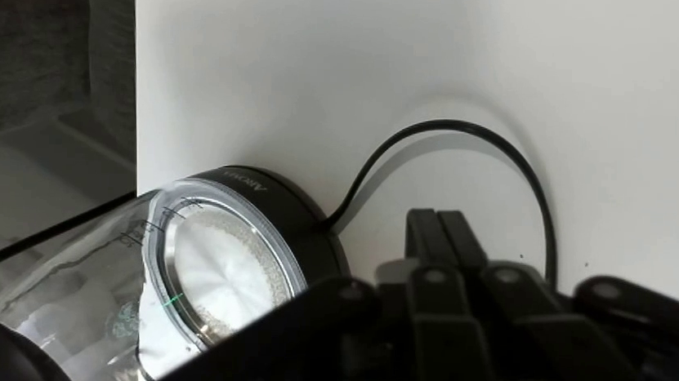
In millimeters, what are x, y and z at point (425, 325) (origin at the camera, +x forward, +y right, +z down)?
(103, 15, 23)

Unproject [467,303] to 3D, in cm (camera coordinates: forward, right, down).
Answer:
(11.8, 2.5, 2.2)

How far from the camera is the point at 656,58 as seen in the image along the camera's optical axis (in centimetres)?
26.1

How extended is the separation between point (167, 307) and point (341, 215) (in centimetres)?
16.4

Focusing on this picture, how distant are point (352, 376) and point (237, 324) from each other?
1.013 ft

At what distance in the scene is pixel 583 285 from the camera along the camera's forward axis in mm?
126

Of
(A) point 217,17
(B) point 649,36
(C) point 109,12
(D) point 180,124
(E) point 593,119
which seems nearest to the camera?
(B) point 649,36

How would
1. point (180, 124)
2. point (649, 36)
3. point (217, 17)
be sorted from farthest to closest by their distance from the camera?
1. point (180, 124)
2. point (217, 17)
3. point (649, 36)

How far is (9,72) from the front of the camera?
38.55 inches

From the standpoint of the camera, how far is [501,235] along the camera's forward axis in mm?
334

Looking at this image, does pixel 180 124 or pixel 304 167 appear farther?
pixel 180 124

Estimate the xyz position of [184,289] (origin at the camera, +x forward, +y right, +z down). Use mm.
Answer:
(441, -115, 73)

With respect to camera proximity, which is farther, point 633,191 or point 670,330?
point 633,191

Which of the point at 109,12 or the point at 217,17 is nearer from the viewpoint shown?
the point at 217,17

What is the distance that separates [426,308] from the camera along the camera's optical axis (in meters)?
0.113

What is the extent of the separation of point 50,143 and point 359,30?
1.670 metres

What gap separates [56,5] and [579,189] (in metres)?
0.974

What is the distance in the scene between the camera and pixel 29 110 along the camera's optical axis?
1046 mm

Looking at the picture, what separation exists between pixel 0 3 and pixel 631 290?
106.5cm

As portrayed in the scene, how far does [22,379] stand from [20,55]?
0.871 metres

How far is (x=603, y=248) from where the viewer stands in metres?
0.304

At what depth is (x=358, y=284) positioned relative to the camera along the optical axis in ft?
0.402

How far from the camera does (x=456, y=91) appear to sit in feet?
1.046
